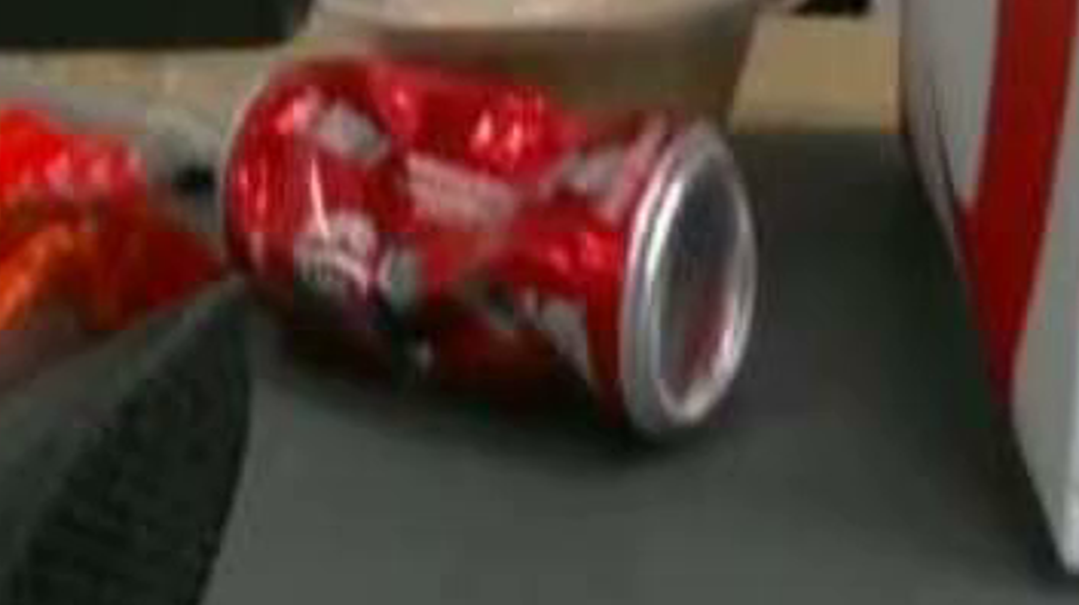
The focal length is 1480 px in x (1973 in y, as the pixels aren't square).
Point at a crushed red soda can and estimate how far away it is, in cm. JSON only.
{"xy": [484, 236], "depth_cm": 34.7}
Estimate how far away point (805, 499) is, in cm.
32.6
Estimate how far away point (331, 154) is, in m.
0.379
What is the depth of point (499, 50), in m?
0.418
